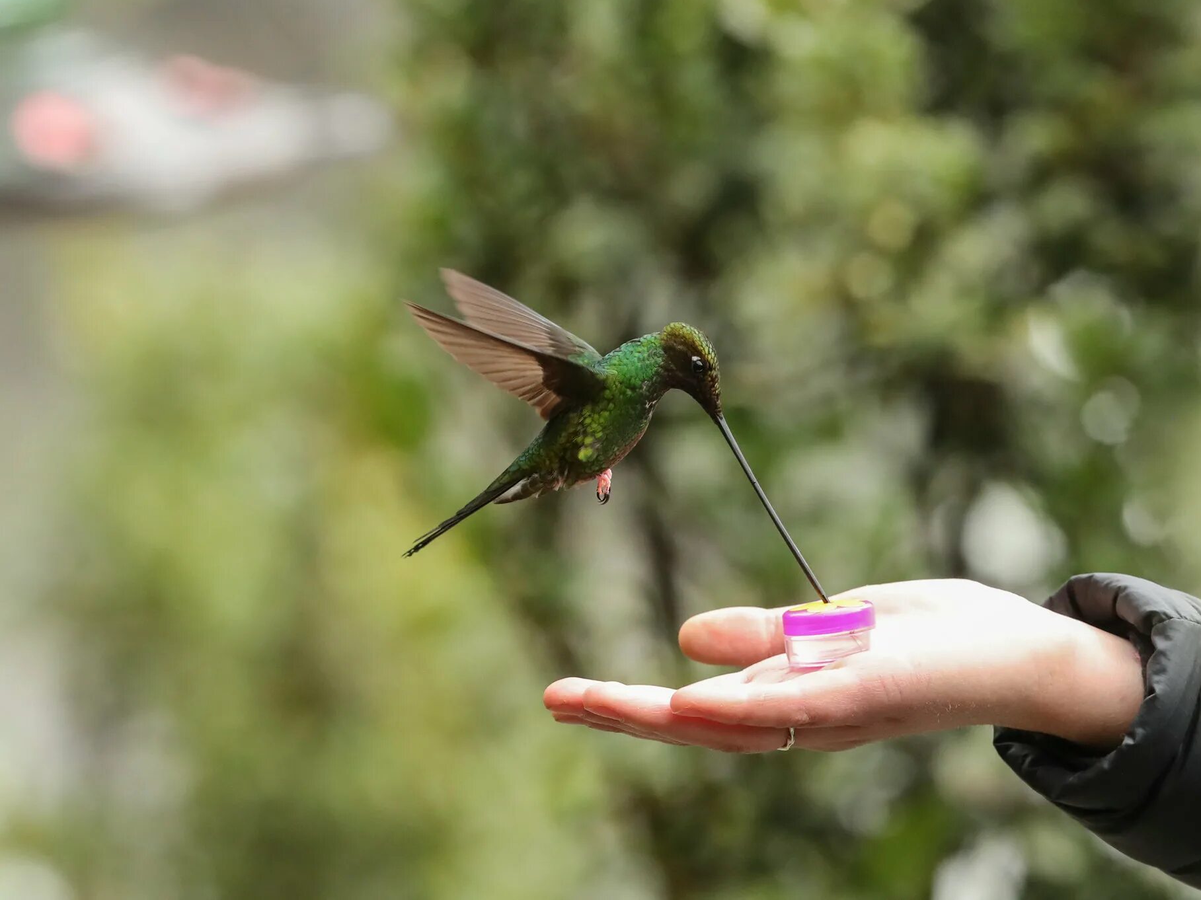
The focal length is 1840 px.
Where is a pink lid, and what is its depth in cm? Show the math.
Position in the image: (829, 617)
Edge pixels: (781, 620), (873, 612)
Size in pixels = sqrt((873 - 781)**2 + (620 - 612)**2) = 92 px
Real size ~ 3.3 cm
Depth = focal length * real size / size in pixels = 1840 * 3.3 / 92 = 66.0 cm
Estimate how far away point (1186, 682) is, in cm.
67.9
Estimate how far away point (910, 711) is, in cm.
66.5
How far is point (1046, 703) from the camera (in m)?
0.696
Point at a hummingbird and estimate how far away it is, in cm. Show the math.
Position in the image: (576, 396)
Edge pixels: (409, 306), (823, 595)
Size in pixels = sqrt((823 - 409)**2 + (595 - 306)**2) = 505 px
Real size ~ 17.3 cm
Depth = focal length * real size / size in pixels = 1840 * 17.3 / 505 = 63.0 cm
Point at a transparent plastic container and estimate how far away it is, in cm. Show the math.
Position in the image: (826, 631)
Edge pixels: (785, 646), (873, 614)
Size in pixels = sqrt((873 - 785)**2 + (646 - 614)**2) = 94 px
Real size ~ 3.3 cm
Depth = focal length * real size / size in pixels = 1840 * 3.3 / 94 = 64.6 cm
